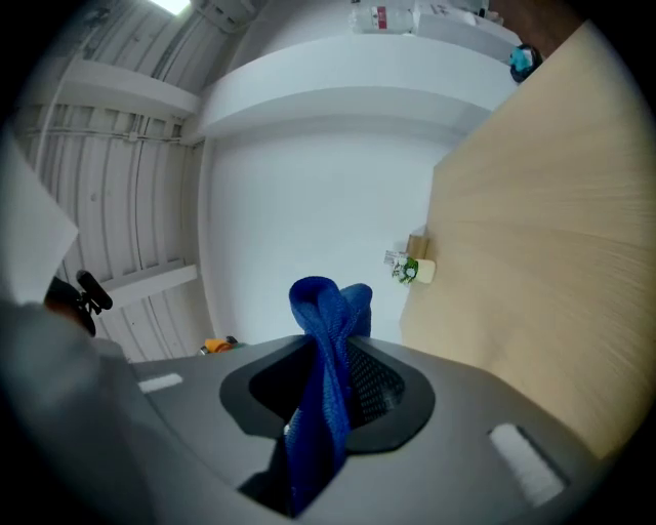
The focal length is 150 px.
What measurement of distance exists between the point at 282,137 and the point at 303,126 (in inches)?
7.04

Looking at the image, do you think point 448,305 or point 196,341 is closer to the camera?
point 448,305

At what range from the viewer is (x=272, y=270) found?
116.8 centimetres

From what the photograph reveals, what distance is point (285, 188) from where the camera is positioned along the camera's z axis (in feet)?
3.29

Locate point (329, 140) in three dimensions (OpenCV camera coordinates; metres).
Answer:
(0.002, -0.759, 0.850)

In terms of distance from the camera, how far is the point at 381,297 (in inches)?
37.68

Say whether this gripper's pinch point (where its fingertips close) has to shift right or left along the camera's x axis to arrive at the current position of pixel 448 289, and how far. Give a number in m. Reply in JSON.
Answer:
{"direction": "right", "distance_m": 0.409}

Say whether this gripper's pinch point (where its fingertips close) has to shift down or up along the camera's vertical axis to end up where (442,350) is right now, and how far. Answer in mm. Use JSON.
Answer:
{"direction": "down", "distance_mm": 229}

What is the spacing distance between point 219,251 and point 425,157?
1808 mm

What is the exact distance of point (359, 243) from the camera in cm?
93.3

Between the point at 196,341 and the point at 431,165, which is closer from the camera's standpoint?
the point at 431,165

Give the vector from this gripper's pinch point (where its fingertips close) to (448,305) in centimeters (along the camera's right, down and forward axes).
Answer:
(39.5, 9.6, 31.6)

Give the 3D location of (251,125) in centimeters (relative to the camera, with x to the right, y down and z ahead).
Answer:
(-62.0, -107.2, 93.1)

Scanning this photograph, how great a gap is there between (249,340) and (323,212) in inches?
60.62

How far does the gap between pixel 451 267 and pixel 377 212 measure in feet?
1.73

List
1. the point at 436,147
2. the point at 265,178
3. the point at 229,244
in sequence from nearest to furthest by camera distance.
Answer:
the point at 436,147 < the point at 265,178 < the point at 229,244

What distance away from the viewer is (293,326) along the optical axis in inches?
48.25

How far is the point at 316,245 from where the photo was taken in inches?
40.08

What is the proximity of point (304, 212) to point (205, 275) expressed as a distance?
1304 mm

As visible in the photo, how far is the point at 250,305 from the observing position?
4.381ft

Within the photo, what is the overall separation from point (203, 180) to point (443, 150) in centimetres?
191.4

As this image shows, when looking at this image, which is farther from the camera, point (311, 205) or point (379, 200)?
point (311, 205)

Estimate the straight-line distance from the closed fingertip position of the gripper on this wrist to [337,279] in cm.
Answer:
92.1

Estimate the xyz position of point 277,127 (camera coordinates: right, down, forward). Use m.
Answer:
(-0.389, -0.988, 0.921)

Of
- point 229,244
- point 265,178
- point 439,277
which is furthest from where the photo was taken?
point 229,244

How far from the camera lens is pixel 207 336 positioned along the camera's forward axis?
1.64m

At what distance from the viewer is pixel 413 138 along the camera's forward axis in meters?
0.70
